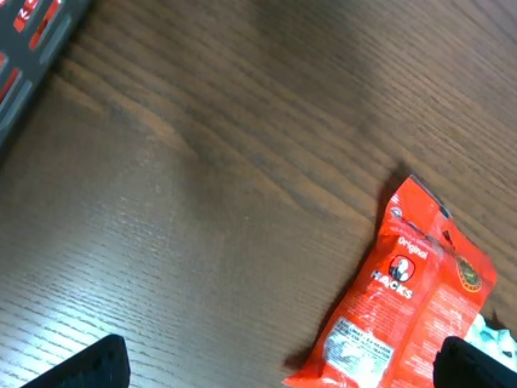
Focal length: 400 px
**Test item: indicate whether the red snack bag at (403, 308) is located left or right of the gripper.
A) right B) left**
A

**Along the gripper's pointing direction, how far is the fingertip plane from the red snack bag at (403, 308)?
A) 1.095 m B) 0.549 m C) 0.138 m D) 0.275 m**
C

